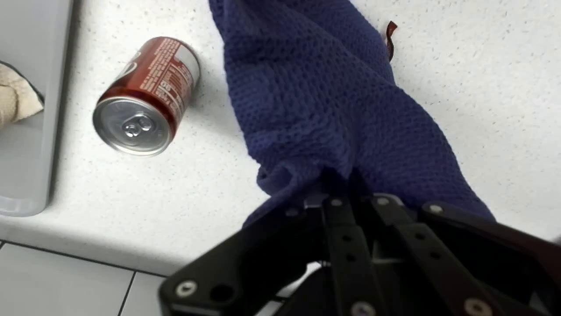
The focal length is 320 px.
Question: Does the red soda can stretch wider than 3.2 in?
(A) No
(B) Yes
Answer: A

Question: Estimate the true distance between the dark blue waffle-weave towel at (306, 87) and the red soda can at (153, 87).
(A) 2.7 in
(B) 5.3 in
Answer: B

